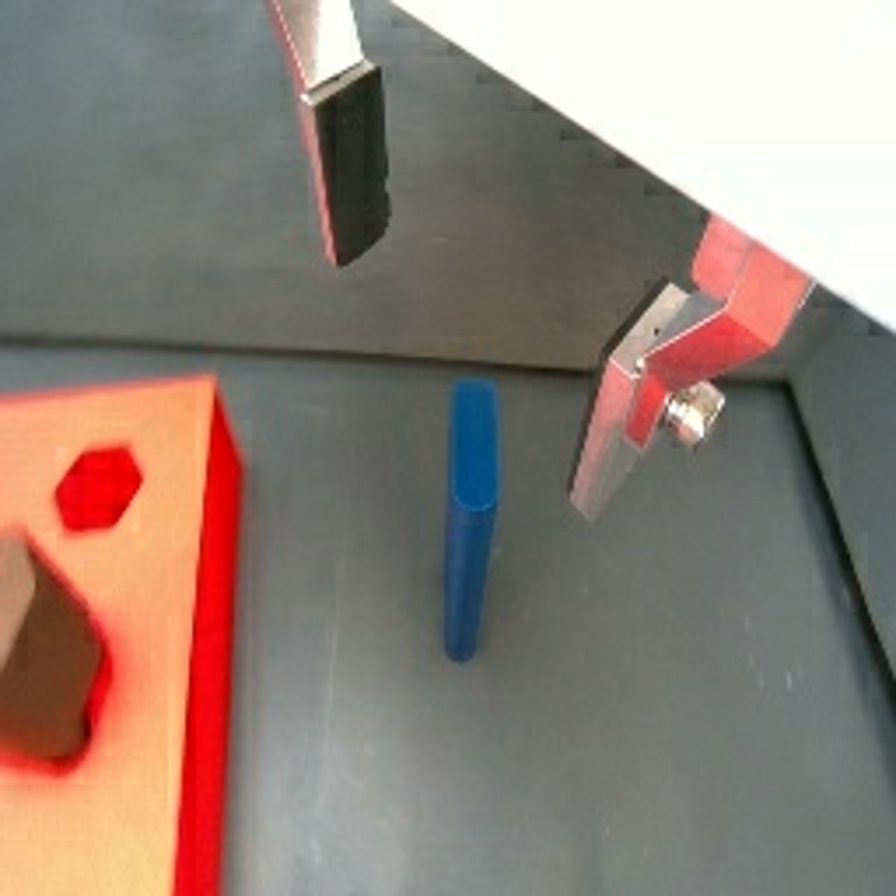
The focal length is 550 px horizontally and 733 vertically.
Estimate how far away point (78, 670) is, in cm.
17.2
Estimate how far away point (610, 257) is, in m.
0.305
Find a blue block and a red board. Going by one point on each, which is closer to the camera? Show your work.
Blue block: at (474, 463), depth ≈ 17.3 cm
Red board: at (155, 558), depth ≈ 21.1 cm
Depths: 17.3 < 21.1
Closer to the camera: blue block
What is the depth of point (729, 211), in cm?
6.8
